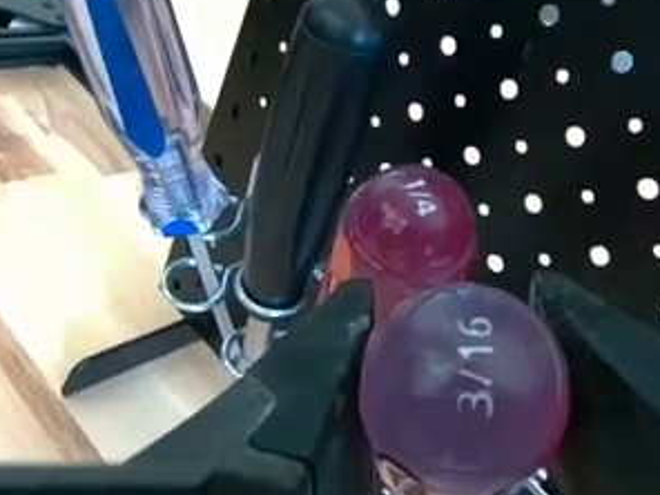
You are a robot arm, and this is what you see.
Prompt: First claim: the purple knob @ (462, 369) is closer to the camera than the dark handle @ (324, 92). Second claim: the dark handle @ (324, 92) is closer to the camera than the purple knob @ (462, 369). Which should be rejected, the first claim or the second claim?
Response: The second claim.

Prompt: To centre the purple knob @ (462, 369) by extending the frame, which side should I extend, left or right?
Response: Right.

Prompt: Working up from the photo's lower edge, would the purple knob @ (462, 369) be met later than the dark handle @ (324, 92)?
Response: No.

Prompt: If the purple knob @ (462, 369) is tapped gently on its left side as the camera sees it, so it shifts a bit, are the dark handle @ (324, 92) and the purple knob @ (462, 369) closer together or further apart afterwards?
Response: Further apart.

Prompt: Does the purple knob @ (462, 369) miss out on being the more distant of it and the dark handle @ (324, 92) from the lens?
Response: Yes.

